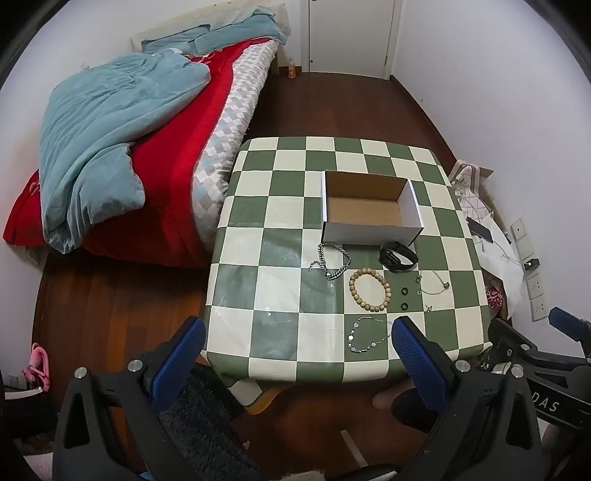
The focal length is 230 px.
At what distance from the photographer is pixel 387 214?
44.9 centimetres

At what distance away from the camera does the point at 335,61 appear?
1.683 metres

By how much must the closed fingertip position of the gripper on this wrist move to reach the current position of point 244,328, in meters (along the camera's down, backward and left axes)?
(0.092, -0.223, 0.087)

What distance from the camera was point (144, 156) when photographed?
0.479m

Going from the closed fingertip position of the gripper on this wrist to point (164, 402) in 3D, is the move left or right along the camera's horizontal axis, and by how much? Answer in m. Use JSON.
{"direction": "left", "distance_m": 0.049}

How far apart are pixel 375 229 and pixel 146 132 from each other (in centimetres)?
69.1

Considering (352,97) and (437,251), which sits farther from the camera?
(352,97)

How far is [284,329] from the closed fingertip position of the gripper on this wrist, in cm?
24.1

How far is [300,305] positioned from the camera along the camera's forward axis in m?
0.370

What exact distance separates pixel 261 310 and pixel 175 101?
28.14 inches

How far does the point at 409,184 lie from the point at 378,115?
1390 millimetres

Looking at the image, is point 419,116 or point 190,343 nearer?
point 190,343

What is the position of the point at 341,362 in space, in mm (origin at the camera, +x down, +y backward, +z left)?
(176, -327, -70)

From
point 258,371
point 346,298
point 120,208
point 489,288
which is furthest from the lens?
point 489,288

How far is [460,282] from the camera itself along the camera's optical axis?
377 millimetres

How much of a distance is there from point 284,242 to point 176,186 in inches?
11.50

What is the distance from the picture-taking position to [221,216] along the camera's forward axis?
17.94 inches

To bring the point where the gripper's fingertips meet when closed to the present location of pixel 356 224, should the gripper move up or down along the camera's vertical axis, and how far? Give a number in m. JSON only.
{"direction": "up", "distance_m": 0.079}

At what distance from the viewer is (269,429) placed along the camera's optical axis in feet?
1.967

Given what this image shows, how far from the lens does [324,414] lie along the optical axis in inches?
24.57

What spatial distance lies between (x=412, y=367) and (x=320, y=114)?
1.652 m

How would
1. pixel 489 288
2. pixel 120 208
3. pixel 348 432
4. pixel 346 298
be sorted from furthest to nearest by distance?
1. pixel 489 288
2. pixel 348 432
3. pixel 120 208
4. pixel 346 298

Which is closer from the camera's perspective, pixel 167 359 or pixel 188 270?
pixel 167 359

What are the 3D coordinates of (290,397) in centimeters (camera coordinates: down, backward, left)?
(49.4, -65.6, 2.5)

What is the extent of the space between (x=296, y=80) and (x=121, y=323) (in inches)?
90.95

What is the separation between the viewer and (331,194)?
0.463 metres

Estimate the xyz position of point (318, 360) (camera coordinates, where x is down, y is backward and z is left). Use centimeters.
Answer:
(17.2, -32.9, -3.4)
